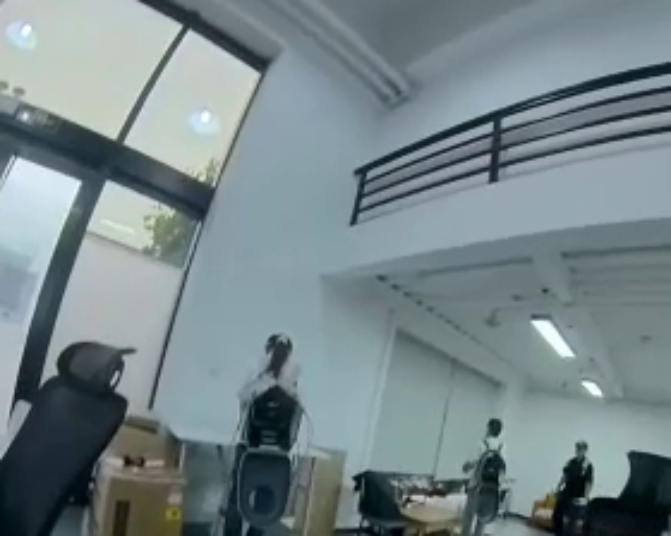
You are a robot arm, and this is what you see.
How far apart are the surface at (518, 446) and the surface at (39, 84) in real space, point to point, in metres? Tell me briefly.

Around 7.11 m.

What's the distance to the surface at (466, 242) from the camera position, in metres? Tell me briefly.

Somewhere near 2.37 m.

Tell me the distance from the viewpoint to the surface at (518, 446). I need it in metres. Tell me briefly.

About 4.84 m from the camera.

